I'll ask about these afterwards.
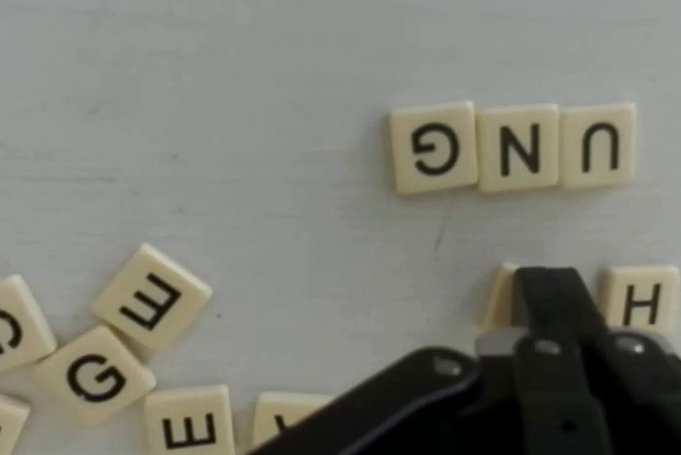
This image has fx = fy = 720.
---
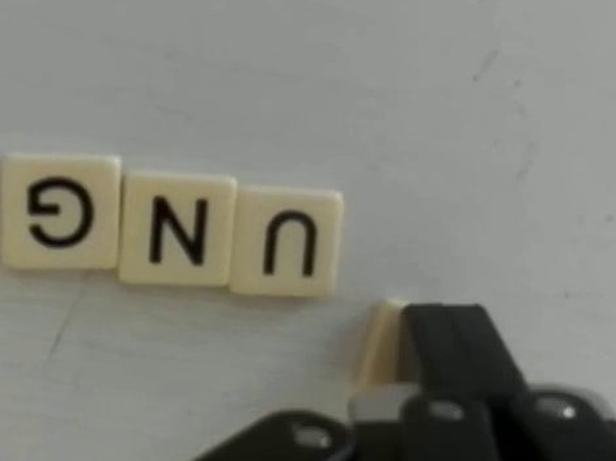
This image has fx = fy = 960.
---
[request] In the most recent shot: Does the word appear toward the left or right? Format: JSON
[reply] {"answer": "left"}
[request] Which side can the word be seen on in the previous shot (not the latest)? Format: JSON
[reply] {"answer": "right"}
